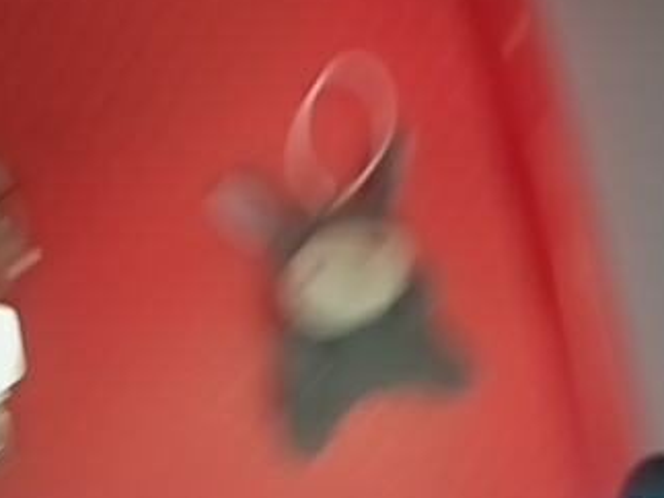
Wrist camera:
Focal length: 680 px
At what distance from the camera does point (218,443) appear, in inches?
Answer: 8.1 in
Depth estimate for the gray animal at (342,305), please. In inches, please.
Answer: 6.8 in
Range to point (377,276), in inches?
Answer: 6.9 in
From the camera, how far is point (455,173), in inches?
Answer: 8.5 in
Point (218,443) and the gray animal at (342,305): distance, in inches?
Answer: 2.6 in
